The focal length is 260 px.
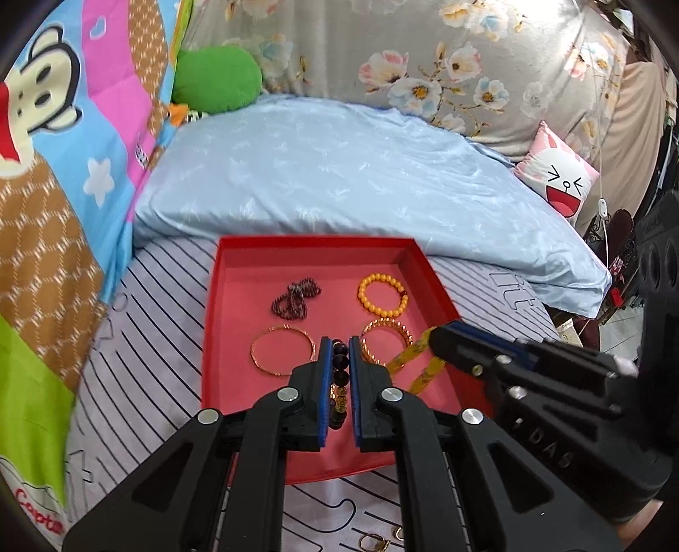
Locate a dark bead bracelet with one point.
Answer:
(340, 374)

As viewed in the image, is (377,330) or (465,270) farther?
(465,270)

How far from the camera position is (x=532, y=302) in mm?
370

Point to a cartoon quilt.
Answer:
[64, 170]

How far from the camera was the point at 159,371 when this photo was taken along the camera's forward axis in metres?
0.19

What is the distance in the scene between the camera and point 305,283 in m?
0.29

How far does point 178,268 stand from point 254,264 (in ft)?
0.33

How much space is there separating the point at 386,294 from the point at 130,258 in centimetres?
35.5

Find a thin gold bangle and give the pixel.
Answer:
(282, 355)

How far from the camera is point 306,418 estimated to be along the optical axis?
7.2 cm

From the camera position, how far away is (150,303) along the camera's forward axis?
0.775 ft

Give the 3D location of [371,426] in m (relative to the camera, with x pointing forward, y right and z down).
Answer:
(0.068, 0.010, 0.044)

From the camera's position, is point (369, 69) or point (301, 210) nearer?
point (301, 210)

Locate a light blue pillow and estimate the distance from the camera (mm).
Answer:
(340, 170), 453 mm

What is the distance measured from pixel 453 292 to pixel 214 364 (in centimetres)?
30.7

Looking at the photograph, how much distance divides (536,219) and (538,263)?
0.859ft

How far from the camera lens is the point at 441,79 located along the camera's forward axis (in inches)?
29.93

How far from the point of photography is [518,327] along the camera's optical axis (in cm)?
31.6

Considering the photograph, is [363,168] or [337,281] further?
[363,168]

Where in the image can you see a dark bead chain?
(295,297)

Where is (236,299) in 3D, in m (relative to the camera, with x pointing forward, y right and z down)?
(0.266, -0.112, 0.025)

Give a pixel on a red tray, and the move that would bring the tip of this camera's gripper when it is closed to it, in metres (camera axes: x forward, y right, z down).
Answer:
(314, 246), offset (0.170, -0.028, -0.068)

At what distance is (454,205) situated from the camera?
462 mm
